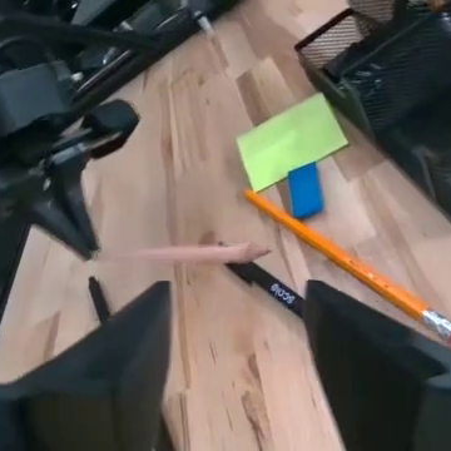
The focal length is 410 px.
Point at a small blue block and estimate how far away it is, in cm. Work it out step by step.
Pixel: (302, 177)
Endpoints: (290, 193), (321, 189)
Span in the image = √((321 - 290)² + (193 - 189)²) = 31 px
Physical span ≈ 2.0 cm
Depth = focal length · physical span / span in the image = 410 · 2.0 / 31 = 26.5 cm
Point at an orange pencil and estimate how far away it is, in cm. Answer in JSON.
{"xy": [396, 295], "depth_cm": 19.6}
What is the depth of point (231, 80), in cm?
45.2
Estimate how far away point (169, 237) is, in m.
0.339
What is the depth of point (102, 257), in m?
0.380
